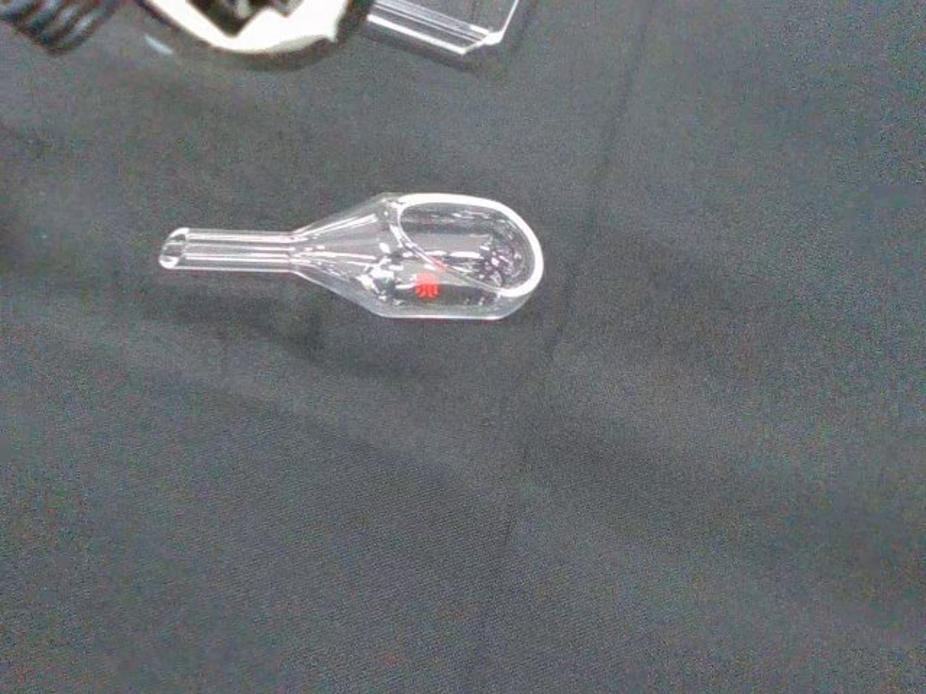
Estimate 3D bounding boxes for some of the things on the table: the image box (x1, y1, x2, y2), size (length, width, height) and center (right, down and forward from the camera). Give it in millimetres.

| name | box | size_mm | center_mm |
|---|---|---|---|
| clear glass scoop | [159, 194, 544, 321] | [106, 32, 28] | [-30, -28, 253] |

